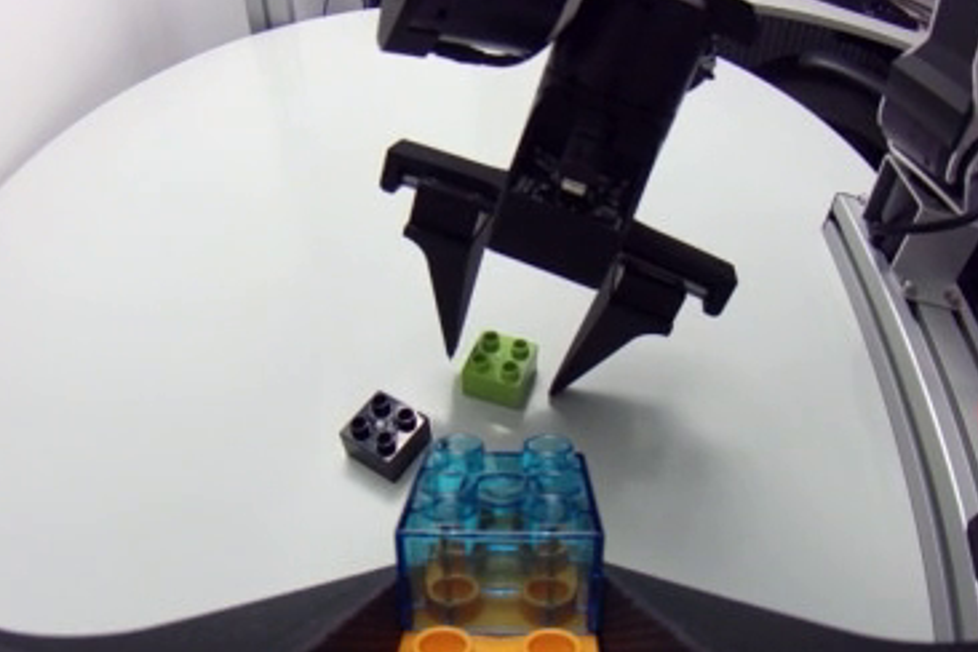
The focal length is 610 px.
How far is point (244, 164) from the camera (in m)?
0.47
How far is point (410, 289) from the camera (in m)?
0.37
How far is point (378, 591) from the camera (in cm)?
8.4
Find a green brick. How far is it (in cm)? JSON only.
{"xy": [498, 375], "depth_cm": 30.4}
